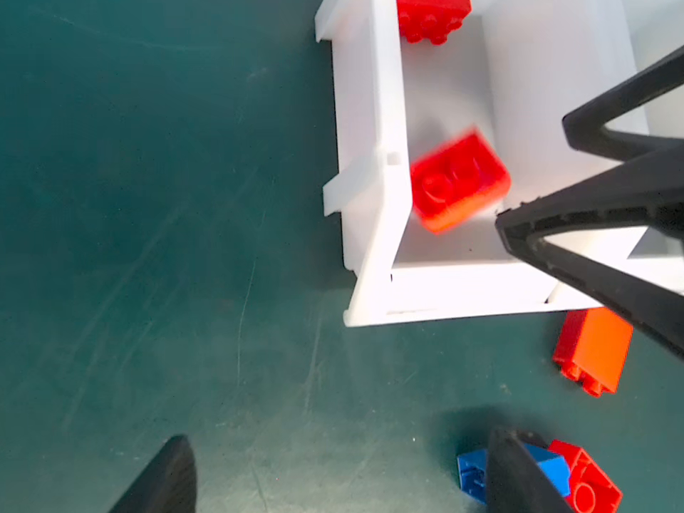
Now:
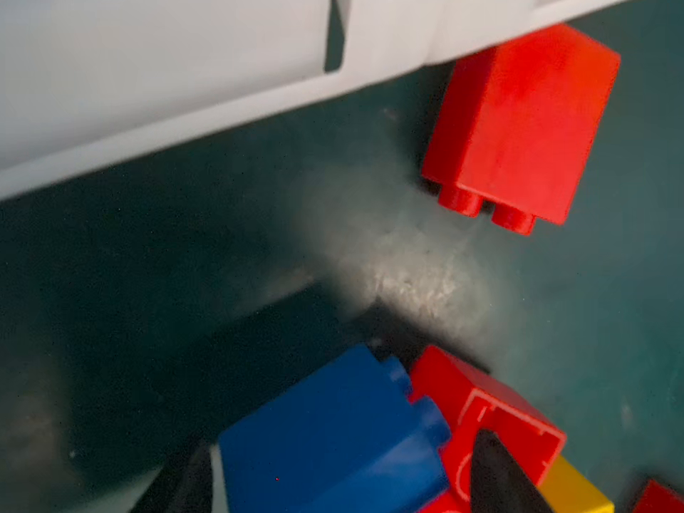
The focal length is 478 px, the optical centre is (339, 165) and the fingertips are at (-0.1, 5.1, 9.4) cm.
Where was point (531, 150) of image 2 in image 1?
[600, 354]
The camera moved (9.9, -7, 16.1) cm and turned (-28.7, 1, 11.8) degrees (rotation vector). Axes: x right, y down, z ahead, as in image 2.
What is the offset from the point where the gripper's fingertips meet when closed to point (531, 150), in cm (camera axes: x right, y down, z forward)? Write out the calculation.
Match in image 1: (600, 354)
Lens distortion: small, but non-square pixels can throw off triangulation
Depth ≈ 10.5 cm
Right of the camera = (x - centre x) * depth / focal length = (531 - 339) * 10.5 / 478 = 4.2 cm
Down from the camera = (y - centre y) * depth / focal length = (150 - 165) * 10.5 / 478 = -0.3 cm
From the fingertips = (right, down, depth) - fingertips = (4.2, -0.3, 10.5) - (-0.1, 5.1, 9.4) = (4.3, -5.4, 1.1) cm
Is that point where the fingertips would close? no
